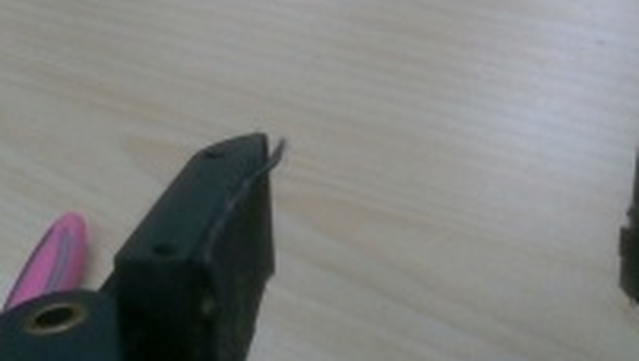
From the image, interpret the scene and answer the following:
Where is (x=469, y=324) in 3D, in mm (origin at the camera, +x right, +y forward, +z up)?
(34, 156, -33)

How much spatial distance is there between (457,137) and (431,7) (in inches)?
3.27

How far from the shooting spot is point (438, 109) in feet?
0.712

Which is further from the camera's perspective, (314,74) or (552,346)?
(314,74)

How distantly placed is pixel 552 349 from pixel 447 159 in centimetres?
6.7

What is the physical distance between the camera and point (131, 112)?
0.742ft

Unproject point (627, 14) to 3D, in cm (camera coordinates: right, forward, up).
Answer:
(12.0, 25.4, 6.5)

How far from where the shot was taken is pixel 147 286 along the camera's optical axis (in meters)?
0.071

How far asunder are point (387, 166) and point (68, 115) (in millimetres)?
105

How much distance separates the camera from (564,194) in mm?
184

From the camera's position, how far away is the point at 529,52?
9.36 inches

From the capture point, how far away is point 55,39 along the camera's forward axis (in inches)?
10.45

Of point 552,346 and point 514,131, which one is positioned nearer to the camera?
point 552,346

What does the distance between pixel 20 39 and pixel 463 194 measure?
0.180 m

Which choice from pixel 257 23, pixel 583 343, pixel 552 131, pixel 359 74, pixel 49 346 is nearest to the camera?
pixel 49 346

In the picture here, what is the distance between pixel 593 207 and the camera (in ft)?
0.590

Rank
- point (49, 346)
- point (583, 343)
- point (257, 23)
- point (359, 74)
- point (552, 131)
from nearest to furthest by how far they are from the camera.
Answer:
1. point (49, 346)
2. point (583, 343)
3. point (552, 131)
4. point (359, 74)
5. point (257, 23)

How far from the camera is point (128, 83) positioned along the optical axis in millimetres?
239

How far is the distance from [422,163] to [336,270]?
0.046 metres

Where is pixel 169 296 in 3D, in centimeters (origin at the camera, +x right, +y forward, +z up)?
(-1.5, 7.1, -1.1)

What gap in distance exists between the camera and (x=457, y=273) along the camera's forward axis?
0.548 feet

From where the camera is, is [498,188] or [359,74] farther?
[359,74]

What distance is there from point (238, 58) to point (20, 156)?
0.078m
